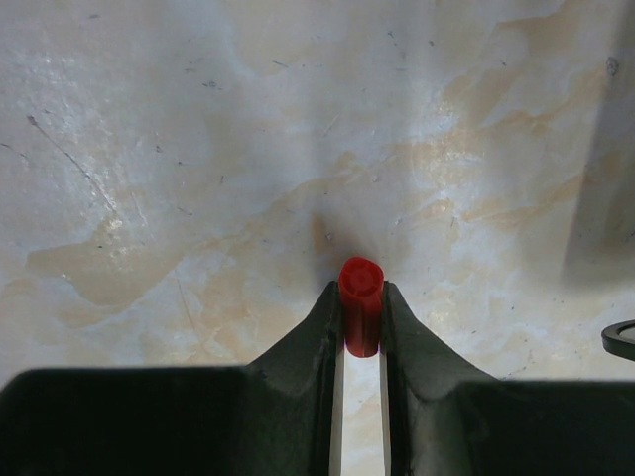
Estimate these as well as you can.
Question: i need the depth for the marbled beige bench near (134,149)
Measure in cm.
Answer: I'd say 12.2cm.

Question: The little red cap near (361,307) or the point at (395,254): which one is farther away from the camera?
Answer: The more distant is the point at (395,254).

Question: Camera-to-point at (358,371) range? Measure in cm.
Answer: About 17.4cm.

